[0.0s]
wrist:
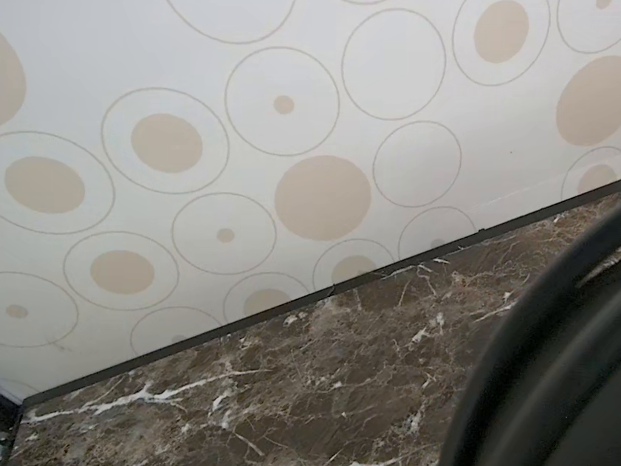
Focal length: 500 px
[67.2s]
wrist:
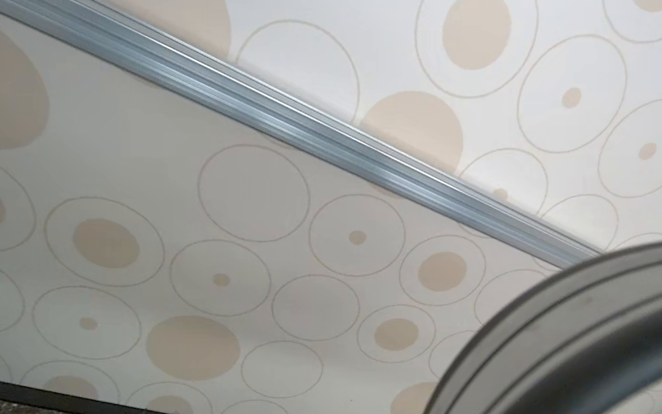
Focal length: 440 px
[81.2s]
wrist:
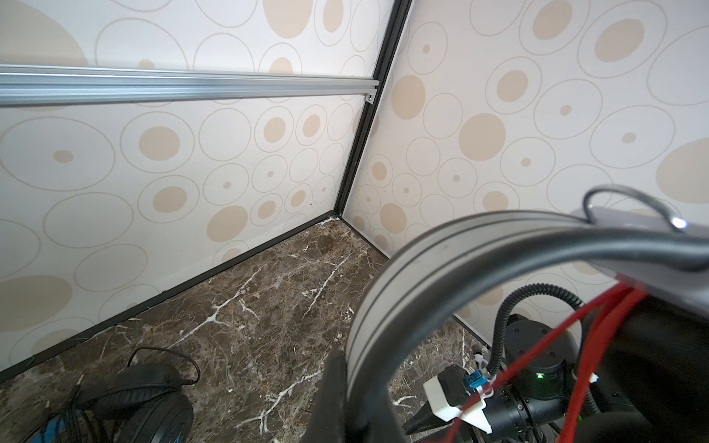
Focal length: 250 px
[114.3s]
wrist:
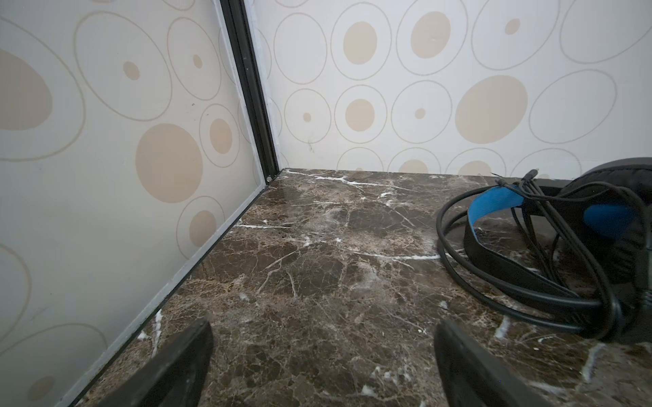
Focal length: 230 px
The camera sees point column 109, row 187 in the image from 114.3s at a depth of 10.0 inches.
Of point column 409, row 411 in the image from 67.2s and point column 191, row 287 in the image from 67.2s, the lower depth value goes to point column 191, row 287 in the image from 67.2s.
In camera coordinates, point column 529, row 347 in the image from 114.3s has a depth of 7.3 inches.
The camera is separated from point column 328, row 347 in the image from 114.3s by 7.9 inches.
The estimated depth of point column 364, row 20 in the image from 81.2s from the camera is 22.5 inches.
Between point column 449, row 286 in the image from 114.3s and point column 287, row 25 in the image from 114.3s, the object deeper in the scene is point column 287, row 25 in the image from 114.3s.
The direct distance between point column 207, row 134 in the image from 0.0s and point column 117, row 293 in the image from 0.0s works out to 8.4 inches.
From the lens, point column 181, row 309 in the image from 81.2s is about 21.3 inches away.
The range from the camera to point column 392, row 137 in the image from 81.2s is 29.8 inches.
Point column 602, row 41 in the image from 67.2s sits 14.5 inches from the camera.
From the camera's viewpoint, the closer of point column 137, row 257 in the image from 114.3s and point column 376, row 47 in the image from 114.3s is point column 137, row 257 in the image from 114.3s.
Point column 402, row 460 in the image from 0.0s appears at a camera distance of 17.0 inches.
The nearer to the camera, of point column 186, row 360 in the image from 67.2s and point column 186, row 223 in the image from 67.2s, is point column 186, row 223 in the image from 67.2s.
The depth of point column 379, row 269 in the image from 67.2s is 20.0 inches.
